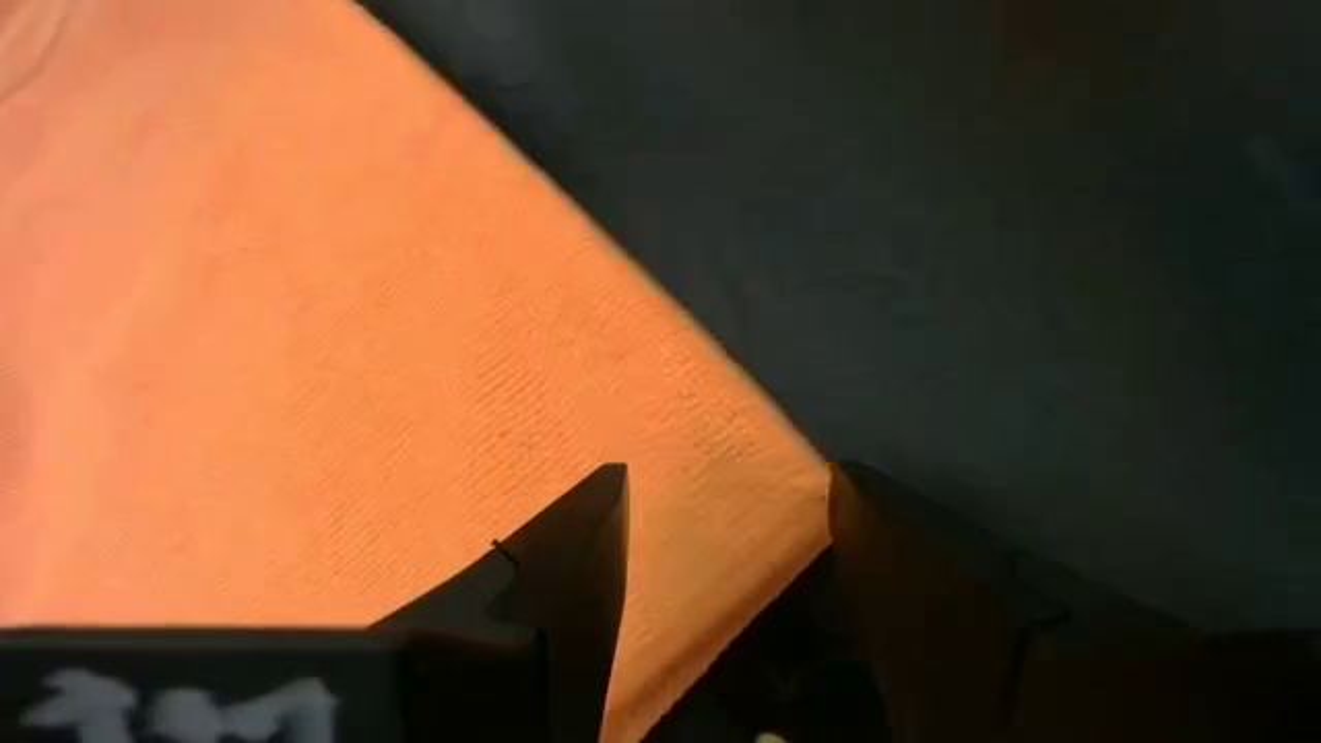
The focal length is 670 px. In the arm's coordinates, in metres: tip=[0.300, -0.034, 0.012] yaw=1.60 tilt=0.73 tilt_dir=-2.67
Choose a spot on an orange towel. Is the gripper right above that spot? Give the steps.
Orange towel: pixel (341, 343)
Spot straight below the gripper: (752, 497)
Gap right in the image ≈ -0.099 m
Gap up in the image ≈ 0.040 m
Image right, in the arm's axes = (cos(yaw), sin(yaw)) = (cos(1.60), sin(1.60)) = (-0.029, 1.000)
Image up, in the arm's axes = (-sin(yaw), cos(yaw)) = (-1.000, -0.029)
Move = gap right × image right + gap up × image up = -0.099 × (-0.029, 1.000) + 0.040 × (-1.000, -0.029) = (-0.037, -0.100) m
Target = tip + move = (0.300, -0.034) + (-0.037, -0.100) = (0.263, -0.134) m
Distance to move = √((-0.037)² + (-0.100)²) = 0.107 m
Lined up (within 0.02 m)? 0.107 ≥ 0.02, so no
